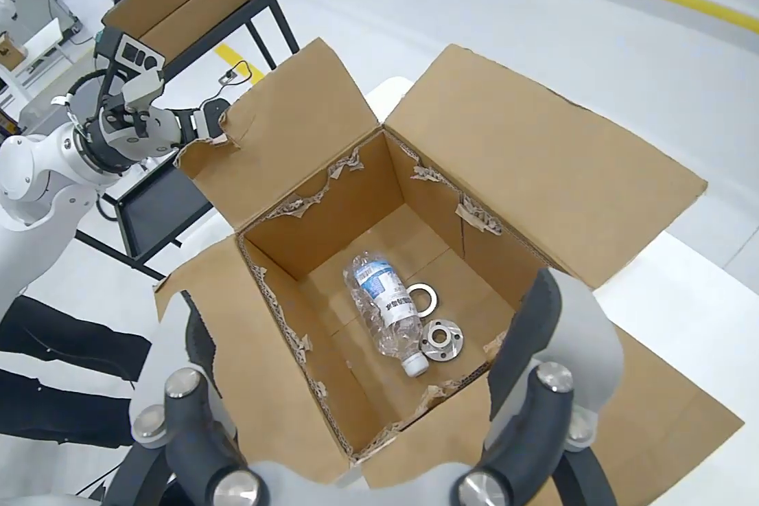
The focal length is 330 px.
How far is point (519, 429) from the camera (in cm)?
6.8
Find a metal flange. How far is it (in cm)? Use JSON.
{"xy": [442, 341], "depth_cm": 43.5}
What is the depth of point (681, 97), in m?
1.225
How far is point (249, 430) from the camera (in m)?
0.288
